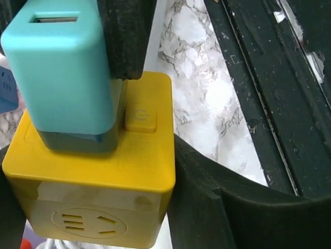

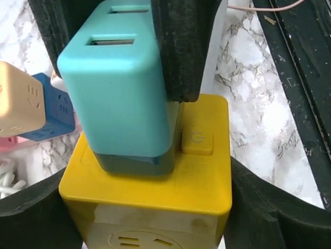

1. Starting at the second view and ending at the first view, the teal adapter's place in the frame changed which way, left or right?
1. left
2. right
1
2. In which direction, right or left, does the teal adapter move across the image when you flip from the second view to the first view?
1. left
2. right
1
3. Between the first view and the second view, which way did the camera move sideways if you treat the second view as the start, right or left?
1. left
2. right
2
